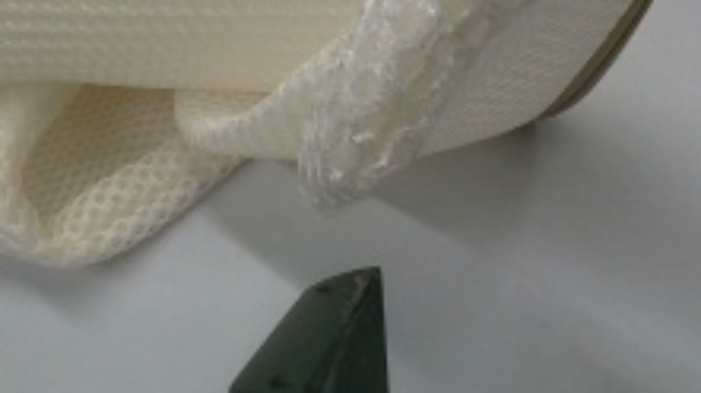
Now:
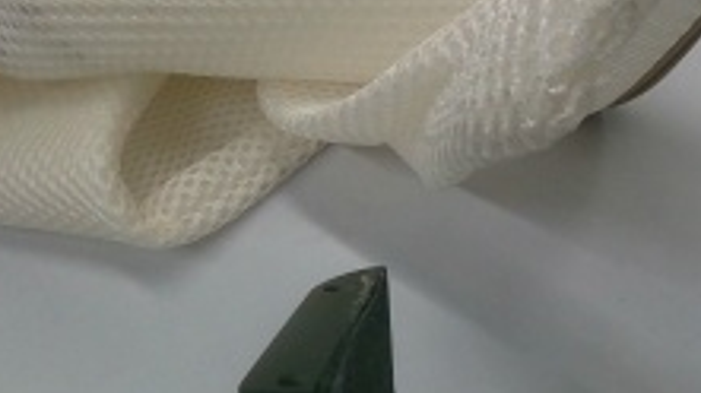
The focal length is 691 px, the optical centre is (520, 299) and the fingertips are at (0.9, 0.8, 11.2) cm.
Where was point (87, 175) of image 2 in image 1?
out of view
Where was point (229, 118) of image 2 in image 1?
[141, 129]
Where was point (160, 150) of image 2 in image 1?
[67, 163]
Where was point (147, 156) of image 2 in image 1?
[53, 170]
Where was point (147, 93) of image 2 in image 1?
[59, 102]
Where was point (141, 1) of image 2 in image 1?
[31, 7]
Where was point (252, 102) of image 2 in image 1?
[164, 112]
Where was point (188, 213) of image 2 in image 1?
[99, 230]
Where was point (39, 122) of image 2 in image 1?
out of view
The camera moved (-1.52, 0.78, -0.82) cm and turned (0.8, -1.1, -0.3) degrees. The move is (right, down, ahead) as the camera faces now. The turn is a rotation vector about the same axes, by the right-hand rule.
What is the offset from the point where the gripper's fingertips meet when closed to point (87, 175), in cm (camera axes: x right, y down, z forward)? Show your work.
Match in image 1: out of view, so can't triangulate
Depth ≈ 18.2 cm
Right of the camera = (x - centre x) * depth / focal length = (87 - 520) * 18.2 / 691 = -11.4 cm
Down from the camera = (y - centre y) * depth / focal length = (175 - 299) * 18.2 / 691 = -3.3 cm
From the fingertips = (right, down, depth) - fingertips = (-11.4, -3.3, 18.2) - (0.9, 0.8, 11.2) = (-12.3, -4.1, 7.0) cm
Between the fingers? no
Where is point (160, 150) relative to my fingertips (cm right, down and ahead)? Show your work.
Match in image 1: (67, 163)
Lens distortion: small
With the camera's turn undone = (67, 163) rotated by (-0.8, 1.1, 0.3) degrees = (88, 172)
Shift in x = 88 - 160 = -72 px
Pixels from centre = 88 - 520 = -432 px
Depth = (focal length * move right - pixels from centre * move ahead) / shift = (691 * (-1.52) - (-432) * (-0.82)) / (-72) = (-1050.32 - 354.24) / (-72) = -1404.56 / (-72) = 19.5 cm
Right of the camera = (x - centre x) * depth / focal length = (160 - 520) * 19.5 / 691 = -10.2 cm
Down from the camera = (y - centre y) * depth / focal length = (150 - 299) * 19.5 / 691 = -4.2 cm
From the fingertips = (right, down, depth) - fingertips = (-10.2, -4.2, 19.5) - (0.9, 0.8, 11.2) = (-11.1, -5.0, 8.3) cm
Between the fingers? no
